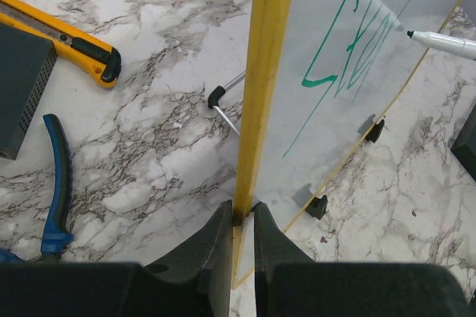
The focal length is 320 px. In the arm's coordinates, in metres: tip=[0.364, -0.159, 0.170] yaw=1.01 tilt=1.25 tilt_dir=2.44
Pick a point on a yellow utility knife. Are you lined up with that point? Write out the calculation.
Yellow utility knife: at (94, 56)
Going straight down, the gripper lands at: (244, 210)
Error right in the image ≈ -0.097 m
Error up in the image ≈ 0.154 m
Image right, in the arm's axes = (cos(yaw), sin(yaw)) = (cos(1.01), sin(1.01)) = (0.532, 0.847)
Image up, in the arm's axes = (-sin(yaw), cos(yaw)) = (-0.847, 0.532)
Move = error right × image right + error up × image up = -0.097 × (0.532, 0.847) + 0.154 × (-0.847, 0.532) = (-0.182, 0.000) m
Goal = tip + move = (0.364, -0.159) + (-0.182, 0.000) = (0.182, -0.159) m
Length of the move = √((-0.182)² + 0.000²) = 0.182 m
Lined up (within 0.02 m)? 0.182 ≥ 0.02, so no
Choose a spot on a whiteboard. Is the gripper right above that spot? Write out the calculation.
Whiteboard: at (349, 56)
Going straight down, the gripper lands at: (244, 210)
Error right in the image ≈ 0.024 m
Error up in the image ≈ 0.055 m
Image right, in the arm's axes = (cos(yaw), sin(yaw)) = (cos(1.01), sin(1.01)) = (0.532, 0.847)
Image up, in the arm's axes = (-sin(yaw), cos(yaw)) = (-0.847, 0.532)
Move = error right × image right + error up × image up = 0.024 × (0.532, 0.847) + 0.055 × (-0.847, 0.532) = (-0.034, 0.050) m
Goal = tip + move = (0.364, -0.159) + (-0.034, 0.050) = (0.330, -0.109) m
Length of the move = √((-0.034)² + 0.050²) = 0.060 m
Lined up (within 0.02 m)? 0.060 ≥ 0.02, so no
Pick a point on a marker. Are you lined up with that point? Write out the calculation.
Marker: at (469, 50)
Going straight down, the gripper lands at: (244, 210)
Error right in the image ≈ 0.114 m
Error up in the image ≈ 0.093 m
Image right, in the arm's axes = (cos(yaw), sin(yaw)) = (cos(1.01), sin(1.01)) = (0.532, 0.847)
Image up, in the arm's axes = (-sin(yaw), cos(yaw)) = (-0.847, 0.532)
Move = error right × image right + error up × image up = 0.114 × (0.532, 0.847) + 0.093 × (-0.847, 0.532) = (-0.018, 0.146) m
Goal = tip + move = (0.364, -0.159) + (-0.018, 0.146) = (0.346, -0.013) m
Length of the move = √((-0.018)² + 0.146²) = 0.147 m
Lined up (within 0.02 m)? 0.147 ≥ 0.02, so no
